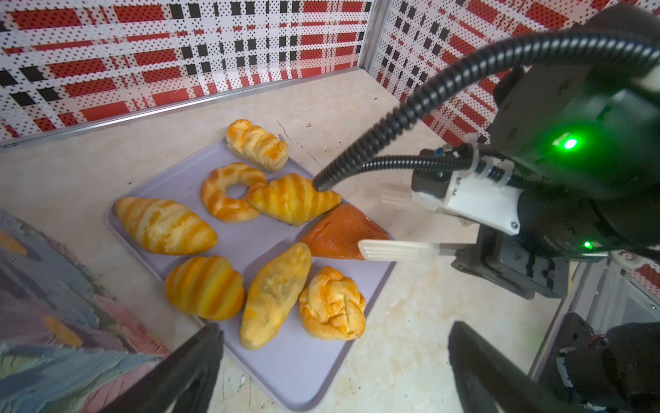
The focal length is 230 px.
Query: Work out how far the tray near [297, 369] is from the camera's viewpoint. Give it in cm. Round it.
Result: 29 centimetres
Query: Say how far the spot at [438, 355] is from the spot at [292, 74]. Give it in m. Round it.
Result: 0.67 metres
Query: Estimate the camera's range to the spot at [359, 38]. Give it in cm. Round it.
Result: 69 centimetres
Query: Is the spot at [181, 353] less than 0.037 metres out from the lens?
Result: no
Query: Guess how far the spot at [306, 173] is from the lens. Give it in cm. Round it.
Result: 44 centimetres
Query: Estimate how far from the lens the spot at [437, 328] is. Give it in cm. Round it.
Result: 35 centimetres
